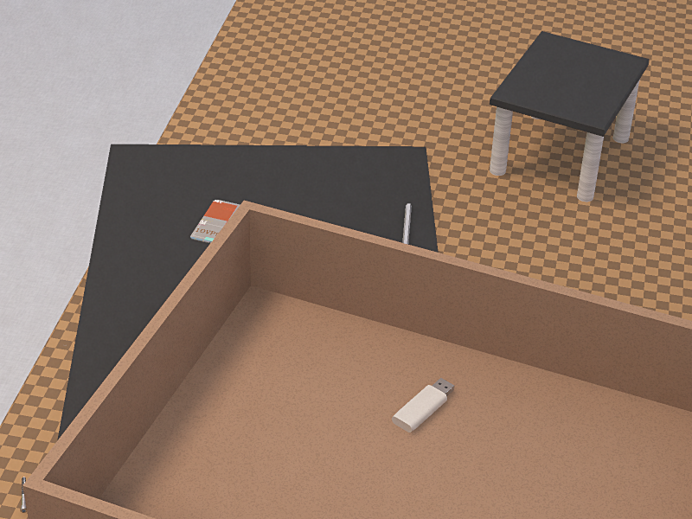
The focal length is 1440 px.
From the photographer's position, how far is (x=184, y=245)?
1.128 meters

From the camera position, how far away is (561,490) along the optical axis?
93.7 cm

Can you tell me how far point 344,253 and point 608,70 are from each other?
0.317 metres

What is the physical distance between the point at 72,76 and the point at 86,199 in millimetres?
351

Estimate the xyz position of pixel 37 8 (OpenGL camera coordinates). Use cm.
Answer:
(-55.9, 45.5, -261.5)

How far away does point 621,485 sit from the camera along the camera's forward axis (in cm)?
94.2

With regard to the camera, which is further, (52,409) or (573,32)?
(573,32)

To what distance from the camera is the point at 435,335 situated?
1046 millimetres

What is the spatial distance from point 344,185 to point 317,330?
0.184 metres

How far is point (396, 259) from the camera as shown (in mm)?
1017

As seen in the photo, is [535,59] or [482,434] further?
[535,59]

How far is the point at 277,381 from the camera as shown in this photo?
39.69 inches

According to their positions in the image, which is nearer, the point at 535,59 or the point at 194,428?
the point at 194,428

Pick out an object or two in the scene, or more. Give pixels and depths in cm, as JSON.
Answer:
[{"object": "plug", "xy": [423, 405], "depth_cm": 98.4}]

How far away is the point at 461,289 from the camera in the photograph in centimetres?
101.0

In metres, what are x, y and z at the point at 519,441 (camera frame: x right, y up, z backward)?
(0.116, -0.122, -0.970)

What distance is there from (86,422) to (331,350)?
0.723ft

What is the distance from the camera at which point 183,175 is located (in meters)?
1.200
